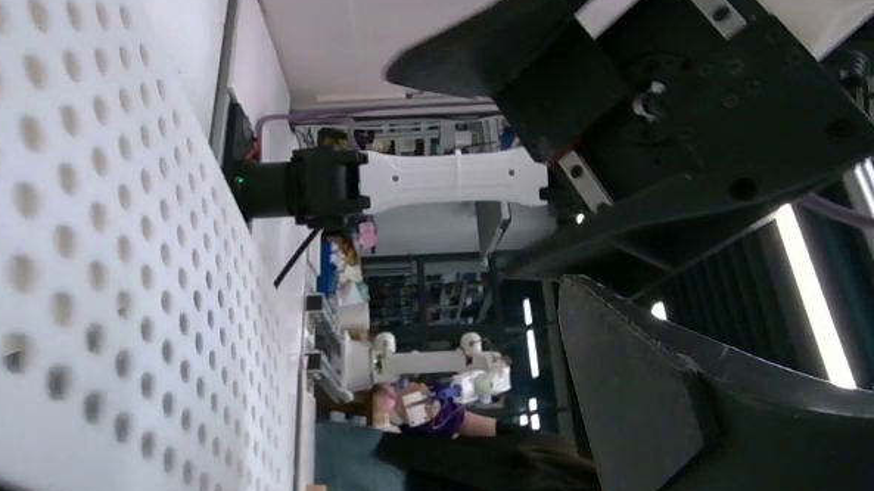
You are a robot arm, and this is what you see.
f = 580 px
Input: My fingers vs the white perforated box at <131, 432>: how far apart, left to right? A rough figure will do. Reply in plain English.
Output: The TCP must translate sideways to align with the white perforated box at <131, 432>, by 4 centimetres to the left.
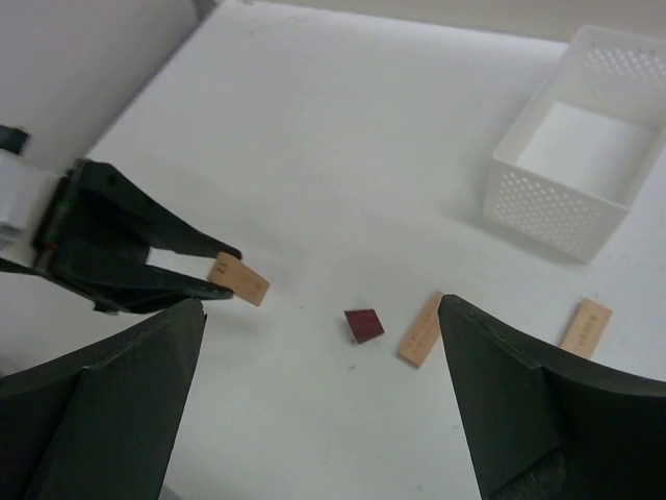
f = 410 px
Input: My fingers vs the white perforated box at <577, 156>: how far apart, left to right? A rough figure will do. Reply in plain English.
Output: The TCP must translate sideways to align with the white perforated box, by 28 centimetres to the right.
